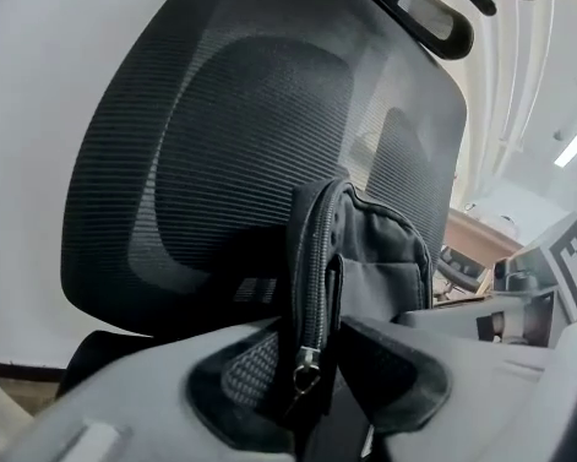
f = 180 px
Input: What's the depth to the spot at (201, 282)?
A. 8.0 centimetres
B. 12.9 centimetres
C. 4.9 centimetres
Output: B.
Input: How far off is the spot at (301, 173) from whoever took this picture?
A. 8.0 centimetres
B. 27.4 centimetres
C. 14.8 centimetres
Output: C.
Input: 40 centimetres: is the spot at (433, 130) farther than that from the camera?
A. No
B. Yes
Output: A.
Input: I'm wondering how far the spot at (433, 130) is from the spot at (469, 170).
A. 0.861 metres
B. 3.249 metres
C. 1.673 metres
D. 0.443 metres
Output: B.
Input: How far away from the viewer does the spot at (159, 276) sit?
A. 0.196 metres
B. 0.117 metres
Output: B.
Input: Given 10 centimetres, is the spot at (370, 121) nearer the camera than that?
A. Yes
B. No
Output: B.
